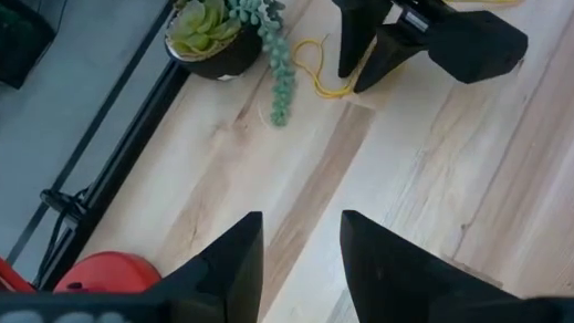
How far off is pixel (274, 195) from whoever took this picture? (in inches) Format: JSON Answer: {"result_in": 12.6}
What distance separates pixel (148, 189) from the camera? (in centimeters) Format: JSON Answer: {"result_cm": 38.0}
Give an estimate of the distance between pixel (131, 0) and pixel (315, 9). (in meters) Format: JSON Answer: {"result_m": 2.058}
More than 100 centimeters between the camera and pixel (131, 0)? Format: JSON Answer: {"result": true}
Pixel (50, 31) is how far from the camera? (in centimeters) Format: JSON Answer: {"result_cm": 220.6}
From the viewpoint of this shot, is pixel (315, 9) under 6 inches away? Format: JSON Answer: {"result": false}
